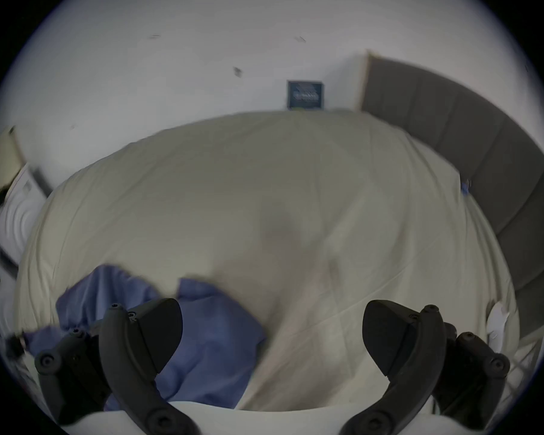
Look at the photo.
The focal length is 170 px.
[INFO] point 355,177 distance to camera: 29.9 centimeters
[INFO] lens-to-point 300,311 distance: 16.7 centimeters
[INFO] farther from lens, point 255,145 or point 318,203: point 255,145
